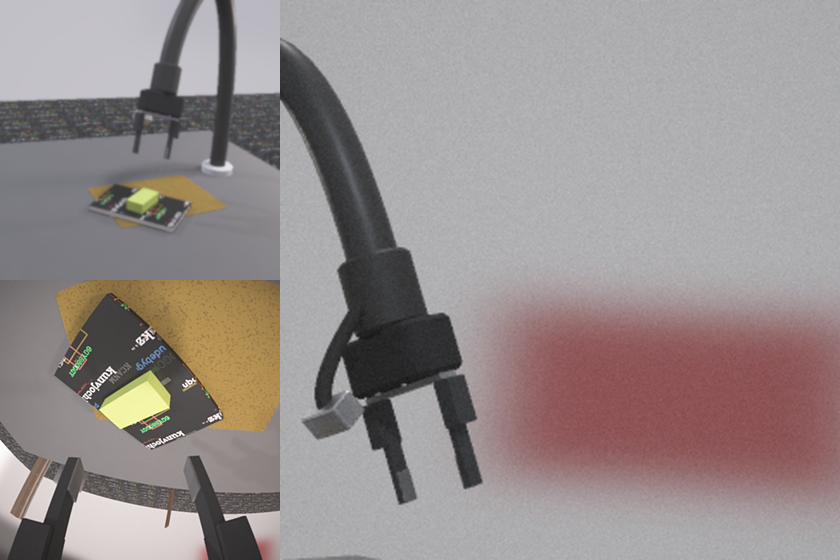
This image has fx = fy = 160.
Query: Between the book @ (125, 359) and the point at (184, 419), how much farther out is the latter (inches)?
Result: 2 inches
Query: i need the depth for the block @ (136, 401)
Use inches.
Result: 7 inches
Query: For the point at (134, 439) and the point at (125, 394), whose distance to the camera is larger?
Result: The point at (134, 439)
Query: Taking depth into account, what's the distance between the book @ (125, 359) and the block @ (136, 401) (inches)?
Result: 2 inches
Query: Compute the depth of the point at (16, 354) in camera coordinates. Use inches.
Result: 8 inches
